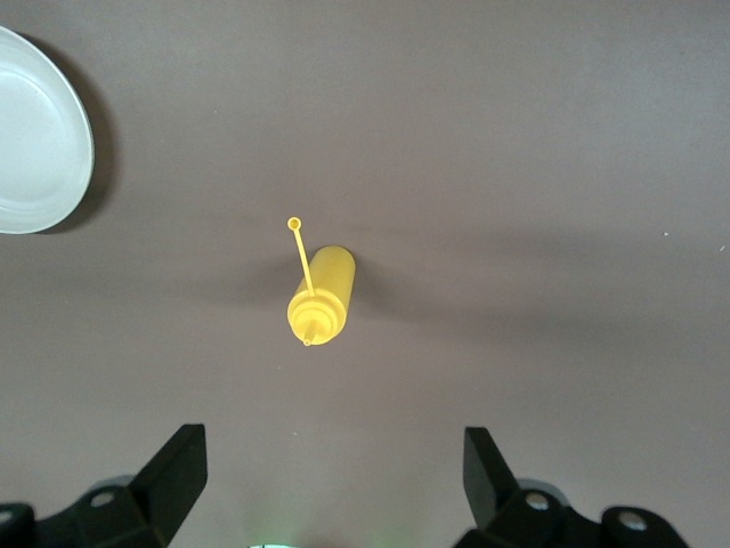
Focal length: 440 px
Should the jaws be shifted right to match up with the yellow squeeze bottle at (321, 301)?
(A) Yes
(B) No
(B) No
Would a 300 mm advance of the TCP along its approach vector fall short of the yellow squeeze bottle at (321, 301)?
(A) Yes
(B) No
(B) No
I want to point straight at the yellow squeeze bottle at (321, 301). In my camera view, up or down?
(A) up
(B) down
(A) up
